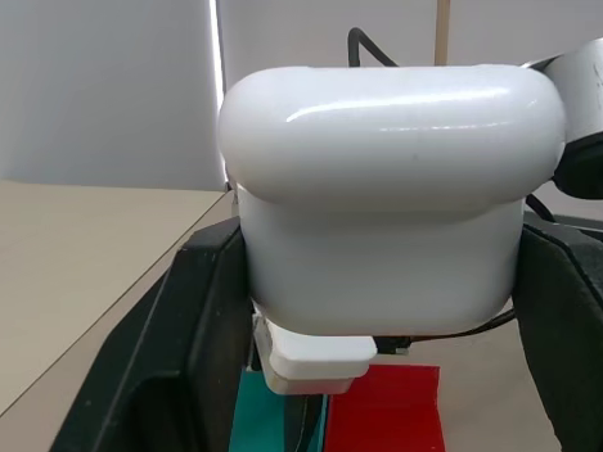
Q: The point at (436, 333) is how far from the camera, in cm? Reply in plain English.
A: 9.5 cm from the camera.
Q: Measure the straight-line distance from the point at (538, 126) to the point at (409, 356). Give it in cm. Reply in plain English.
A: Approximately 34.0 cm.
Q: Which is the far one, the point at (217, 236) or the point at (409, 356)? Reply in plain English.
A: Probably the point at (409, 356).
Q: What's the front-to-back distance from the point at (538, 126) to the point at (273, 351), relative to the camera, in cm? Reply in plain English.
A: Roughly 13.6 cm farther from the camera.
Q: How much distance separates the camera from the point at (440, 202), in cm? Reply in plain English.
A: Estimated at 7.7 cm.
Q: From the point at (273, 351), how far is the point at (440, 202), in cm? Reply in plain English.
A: Approximately 14.5 cm.
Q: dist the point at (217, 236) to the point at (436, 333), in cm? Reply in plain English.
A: roughly 4.4 cm
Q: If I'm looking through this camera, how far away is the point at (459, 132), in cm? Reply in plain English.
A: Its depth is about 7.2 cm.
